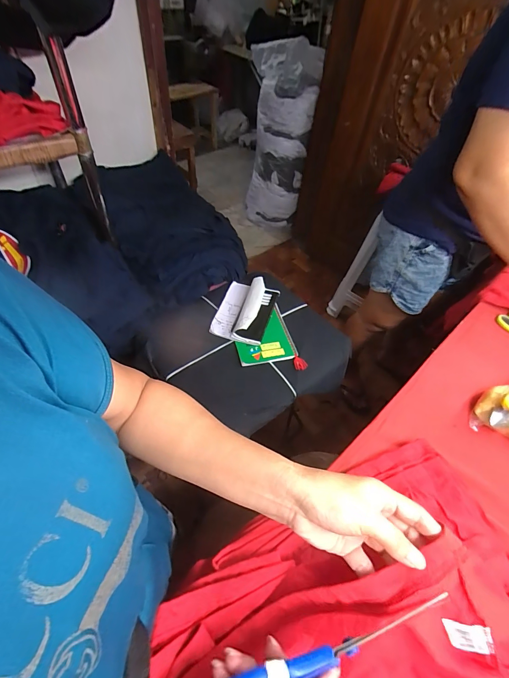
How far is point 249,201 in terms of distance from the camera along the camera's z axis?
7.460 ft

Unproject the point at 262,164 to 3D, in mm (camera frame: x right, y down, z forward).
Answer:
(53, -1082, 2014)

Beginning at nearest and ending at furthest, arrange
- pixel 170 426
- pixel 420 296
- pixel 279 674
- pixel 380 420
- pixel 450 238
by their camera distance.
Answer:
pixel 279 674 < pixel 170 426 < pixel 380 420 < pixel 450 238 < pixel 420 296

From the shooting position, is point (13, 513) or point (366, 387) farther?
point (366, 387)

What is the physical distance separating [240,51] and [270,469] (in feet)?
9.261

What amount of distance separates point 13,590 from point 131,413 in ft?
0.573

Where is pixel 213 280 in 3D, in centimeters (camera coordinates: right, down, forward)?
(-11.5, -16.6, 92.0)

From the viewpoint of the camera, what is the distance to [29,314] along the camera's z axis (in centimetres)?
21.8

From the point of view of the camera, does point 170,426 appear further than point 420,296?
No

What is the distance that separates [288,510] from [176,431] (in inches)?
5.17

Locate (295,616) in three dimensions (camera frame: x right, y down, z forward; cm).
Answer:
(4.0, 27.3, 31.9)

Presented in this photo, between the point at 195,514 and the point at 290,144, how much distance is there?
190.4 cm

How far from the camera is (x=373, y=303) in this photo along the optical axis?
3.613ft

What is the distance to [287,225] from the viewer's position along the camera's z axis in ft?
7.553

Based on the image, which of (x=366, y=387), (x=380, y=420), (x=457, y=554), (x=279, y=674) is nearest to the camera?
(x=279, y=674)

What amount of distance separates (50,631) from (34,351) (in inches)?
6.55

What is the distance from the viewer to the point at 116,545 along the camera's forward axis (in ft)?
0.752

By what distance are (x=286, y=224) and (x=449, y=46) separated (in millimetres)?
1187

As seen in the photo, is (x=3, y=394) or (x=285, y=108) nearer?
(x=3, y=394)

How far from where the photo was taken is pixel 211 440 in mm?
317

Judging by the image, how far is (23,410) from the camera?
0.195 meters

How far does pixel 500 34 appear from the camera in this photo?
61.0 cm

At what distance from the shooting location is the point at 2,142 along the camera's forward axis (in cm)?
55.7
